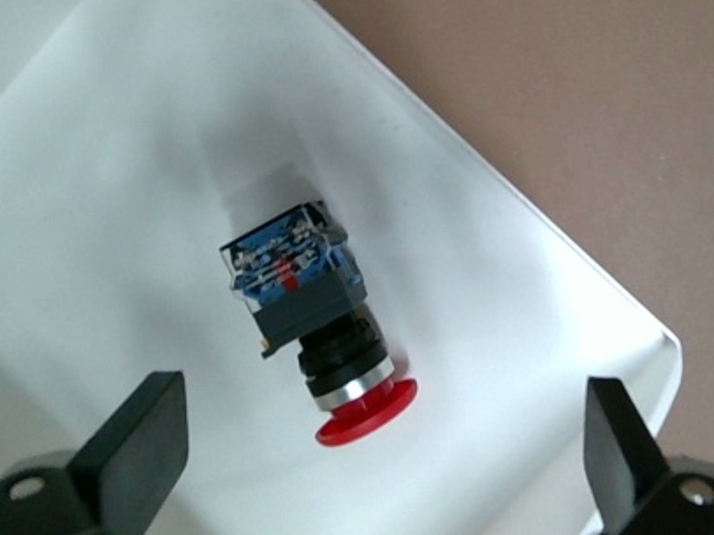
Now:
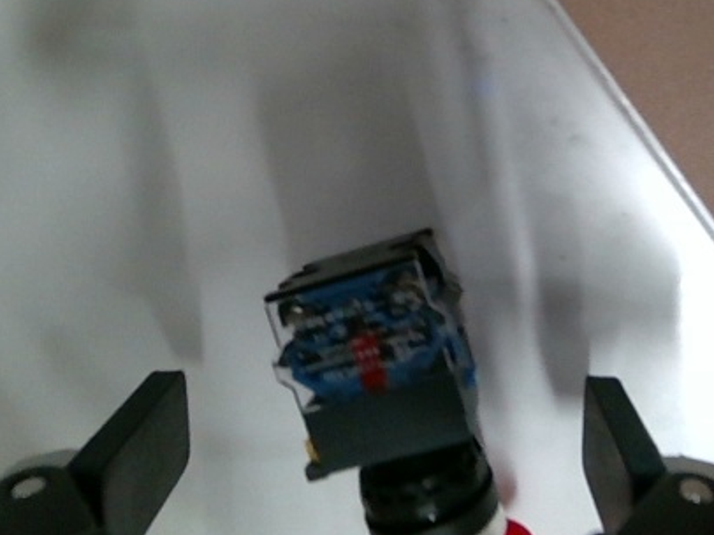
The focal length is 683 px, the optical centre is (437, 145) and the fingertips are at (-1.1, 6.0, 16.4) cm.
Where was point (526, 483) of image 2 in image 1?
[414, 358]
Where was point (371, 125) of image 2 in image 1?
[274, 143]
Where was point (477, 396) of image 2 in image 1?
[364, 293]
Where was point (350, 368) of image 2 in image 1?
[275, 280]
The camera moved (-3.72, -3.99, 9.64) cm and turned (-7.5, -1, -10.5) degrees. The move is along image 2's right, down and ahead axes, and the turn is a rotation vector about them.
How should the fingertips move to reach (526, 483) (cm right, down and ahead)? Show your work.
Match in image 1: (414, 358)
Lens distortion: small
With the camera's turn undone = (414, 358) rotated by (7.5, 1, 10.5) degrees = (397, 257)
Disparity in y = 257 - 483 = -226 px
Pixels from centre = 257 - 145 = 112 px
Depth = (focal length * move down - pixels from centre * move ahead) / disparity = (683 * (-3.99) - 112 * 9.64) / (-226) = (-2725.17 - 1079.68) / (-226) = -3804.85 / (-226) = 16.8 cm
Right of the camera = (x - centre x) * depth / focal length = (526 - 437) * 16.8 / 683 = 2.2 cm
Down from the camera = (y - centre y) * depth / focal length = (483 - 145) * 16.8 / 683 = 8.3 cm
Offset = (right, down, depth) - fingertips = (2.2, 8.3, 16.8) - (-1.1, 6.0, 16.4) = (3.3, 2.3, 0.4) cm
Between the fingers? no
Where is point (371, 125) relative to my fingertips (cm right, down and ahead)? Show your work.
Match in image 1: (274, 143)
Lens distortion: small
With the camera's turn undone = (274, 143) rotated by (7.5, 1, 10.5) degrees = (296, 25)
Disparity in y = 25 - 125 = -100 px
Pixels from centre = 25 - 145 = -120 px
Depth = (focal length * move down - pixels from centre * move ahead) / disparity = (683 * (-3.99) - (-120) * 9.64) / (-100) = (-2725.17 - (-1156.8)) / (-100) = -1568.37 / (-100) = 15.7 cm
Right of the camera = (x - centre x) * depth / focal length = (371 - 437) * 15.7 / 683 = -1.5 cm
Down from the camera = (y - centre y) * depth / focal length = (125 - 145) * 15.7 / 683 = -0.5 cm
Offset = (right, down, depth) - fingertips = (-1.5, -0.5, 15.7) - (-1.1, 6.0, 16.4) = (-0.4, -6.5, -0.7) cm
Between the fingers? no
